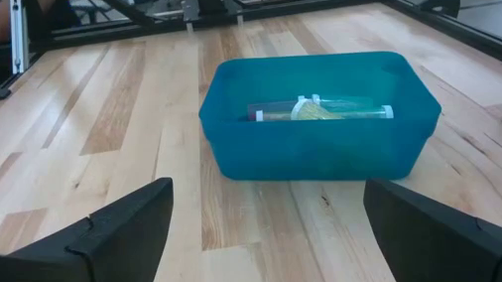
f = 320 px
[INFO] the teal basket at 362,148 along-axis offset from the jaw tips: 134 mm
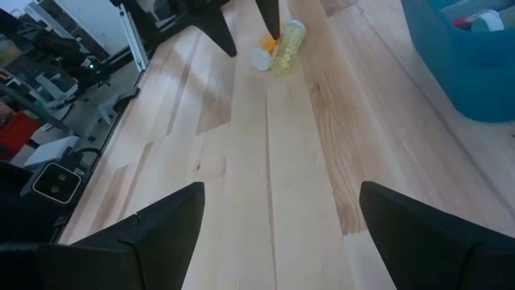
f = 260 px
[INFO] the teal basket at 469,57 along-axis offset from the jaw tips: 29 mm
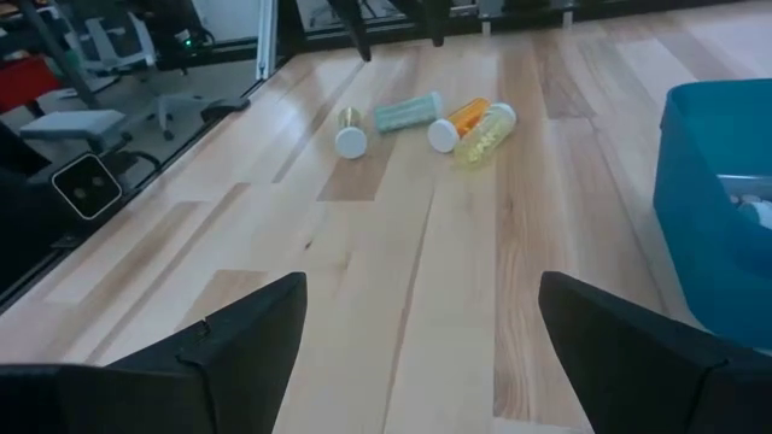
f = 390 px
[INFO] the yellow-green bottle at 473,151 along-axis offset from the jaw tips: 204 mm
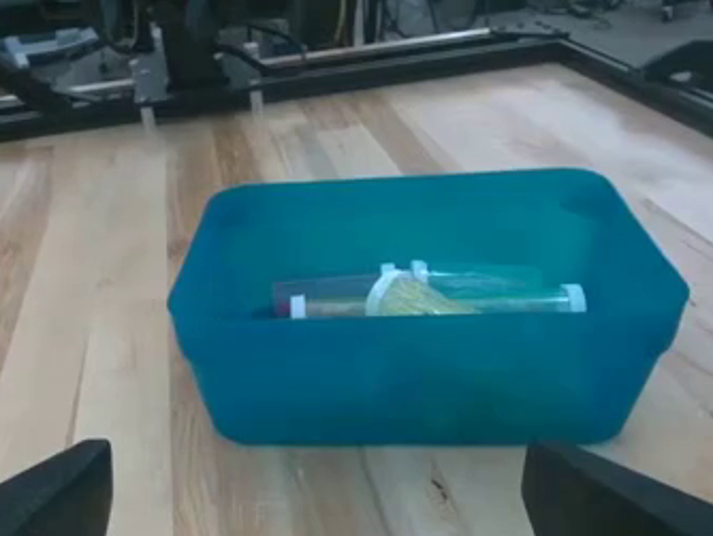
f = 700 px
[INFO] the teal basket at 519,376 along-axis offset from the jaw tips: 134 mm
